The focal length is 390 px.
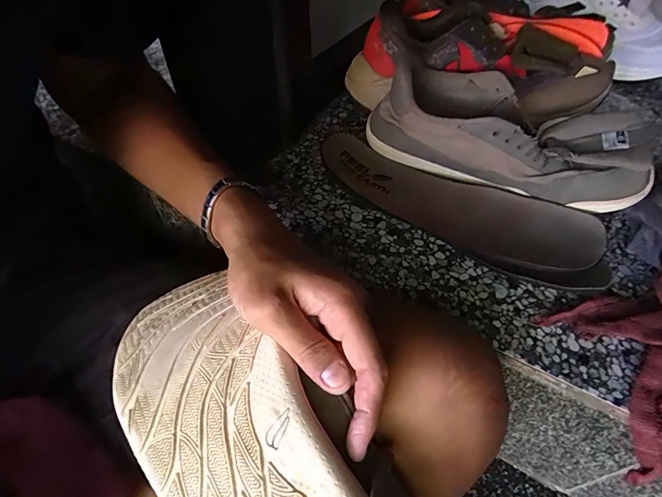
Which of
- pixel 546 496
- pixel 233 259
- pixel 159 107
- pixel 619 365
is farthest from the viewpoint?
pixel 546 496

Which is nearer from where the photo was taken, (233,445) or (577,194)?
(233,445)

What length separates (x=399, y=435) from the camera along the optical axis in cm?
22.0

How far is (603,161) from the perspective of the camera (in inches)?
13.65

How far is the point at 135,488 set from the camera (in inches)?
9.84

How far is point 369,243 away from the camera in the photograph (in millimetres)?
356

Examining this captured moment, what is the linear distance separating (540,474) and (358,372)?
29.7cm

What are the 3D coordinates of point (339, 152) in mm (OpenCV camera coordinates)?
(9, -101, 412)

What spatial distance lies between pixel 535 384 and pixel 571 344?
0.04 metres

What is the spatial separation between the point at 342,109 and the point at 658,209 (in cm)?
35.7

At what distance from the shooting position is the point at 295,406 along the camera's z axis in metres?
0.21

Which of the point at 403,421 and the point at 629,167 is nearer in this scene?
the point at 403,421

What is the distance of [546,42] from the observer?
0.43 m

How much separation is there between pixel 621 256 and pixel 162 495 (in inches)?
15.95

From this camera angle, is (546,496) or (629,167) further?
(546,496)

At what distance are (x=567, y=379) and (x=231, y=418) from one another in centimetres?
23.5

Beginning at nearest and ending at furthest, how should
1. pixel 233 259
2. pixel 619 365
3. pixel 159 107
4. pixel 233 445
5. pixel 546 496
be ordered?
1. pixel 233 445
2. pixel 233 259
3. pixel 619 365
4. pixel 159 107
5. pixel 546 496

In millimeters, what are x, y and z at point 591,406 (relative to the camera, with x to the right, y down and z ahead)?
(190, 115, 270)

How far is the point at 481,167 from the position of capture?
37.7 cm

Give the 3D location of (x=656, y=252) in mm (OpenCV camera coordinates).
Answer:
(293, 4, 337)

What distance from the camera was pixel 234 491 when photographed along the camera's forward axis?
0.644 feet

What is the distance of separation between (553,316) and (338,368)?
0.631 feet

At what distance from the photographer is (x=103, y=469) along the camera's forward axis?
25.6 cm
